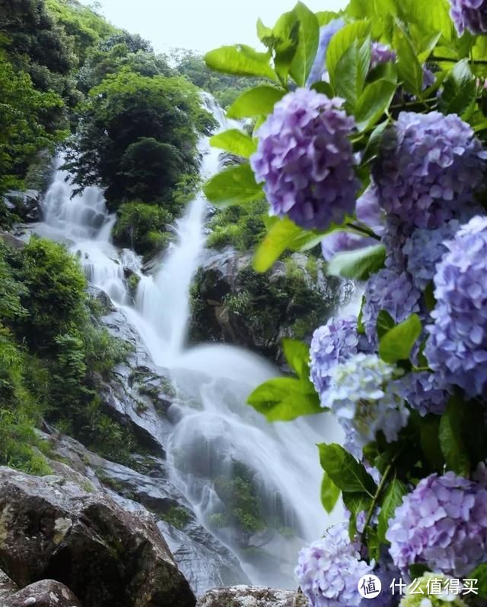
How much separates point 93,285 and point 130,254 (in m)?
1.05

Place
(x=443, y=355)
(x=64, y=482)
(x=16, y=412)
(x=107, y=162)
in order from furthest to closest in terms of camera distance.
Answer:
(x=107, y=162)
(x=16, y=412)
(x=64, y=482)
(x=443, y=355)

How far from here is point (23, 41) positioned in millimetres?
8000

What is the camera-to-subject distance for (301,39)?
1.32ft

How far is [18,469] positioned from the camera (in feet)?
11.0

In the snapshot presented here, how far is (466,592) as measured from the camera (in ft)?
0.97

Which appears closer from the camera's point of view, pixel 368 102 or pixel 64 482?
pixel 368 102

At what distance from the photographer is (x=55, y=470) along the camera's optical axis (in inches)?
140

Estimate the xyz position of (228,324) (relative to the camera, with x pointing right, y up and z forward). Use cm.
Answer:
(-16, -23, 641)

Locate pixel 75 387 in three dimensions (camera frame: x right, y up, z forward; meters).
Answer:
(-1.41, -0.71, 4.93)

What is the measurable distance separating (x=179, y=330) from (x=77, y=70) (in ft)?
16.5

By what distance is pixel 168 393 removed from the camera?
545 cm

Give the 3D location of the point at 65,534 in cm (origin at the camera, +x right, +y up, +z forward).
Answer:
(-61, -80, 203)

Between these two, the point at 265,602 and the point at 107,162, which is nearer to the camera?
the point at 265,602

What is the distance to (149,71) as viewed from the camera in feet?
28.9

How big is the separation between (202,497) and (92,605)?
275 cm

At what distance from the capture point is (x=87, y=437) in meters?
4.78

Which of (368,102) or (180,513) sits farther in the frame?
(180,513)

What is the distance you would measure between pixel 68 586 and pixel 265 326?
4355 millimetres

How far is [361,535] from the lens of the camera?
40cm

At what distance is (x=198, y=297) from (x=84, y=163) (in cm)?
277

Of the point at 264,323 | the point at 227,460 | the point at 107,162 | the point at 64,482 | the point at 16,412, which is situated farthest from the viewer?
the point at 107,162

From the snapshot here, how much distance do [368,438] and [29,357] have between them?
490cm
